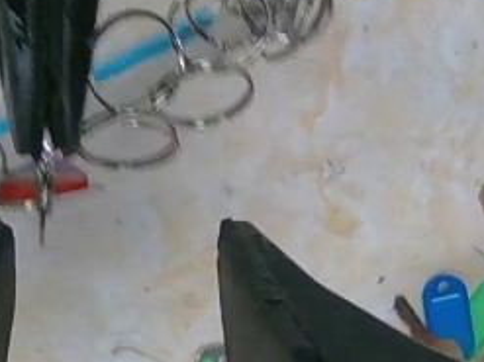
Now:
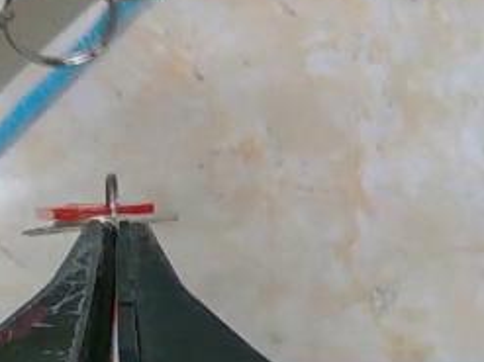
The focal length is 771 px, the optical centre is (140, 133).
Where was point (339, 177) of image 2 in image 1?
[323, 50]
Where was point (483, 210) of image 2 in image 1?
[438, 108]
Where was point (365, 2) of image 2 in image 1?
out of view
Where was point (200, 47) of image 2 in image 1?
out of view
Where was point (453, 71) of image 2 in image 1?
out of view
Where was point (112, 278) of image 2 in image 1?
on the gripper
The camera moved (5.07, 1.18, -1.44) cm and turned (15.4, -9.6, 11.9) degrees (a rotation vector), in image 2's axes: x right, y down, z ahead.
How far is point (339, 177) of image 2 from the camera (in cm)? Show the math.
Same point in image 1: (323, 50)
Lens distortion: small
Without the rotation = (323, 50) rotated by (-15.4, 9.6, -11.9) degrees = (466, 206)
Shift in x = 466 - 339 = 127 px
Pixels from centre = 466 - 140 = 326 px
Depth = (focal length * move right - pixels from centre * move ahead) / shift = (771 * 5.07 - 326 * (-1.44)) / 127 = (3908.97 - (-469.44)) / 127 = 4378.41 / 127 = 34.5 cm
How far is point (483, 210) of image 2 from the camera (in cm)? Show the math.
Same point in image 1: (438, 108)
Lens distortion: small
Without the rotation = (438, 108) rotated by (-15.4, 9.6, -11.9) degrees = (615, 242)
Shift in x = 615 - 483 = 132 px
Pixels from centre = 615 - 140 = 475 px
Depth = (focal length * move right - pixels from centre * move ahead) / shift = (771 * 5.07 - 475 * (-1.44)) / 132 = (3908.97 - (-684)) / 132 = 4592.97 / 132 = 34.8 cm
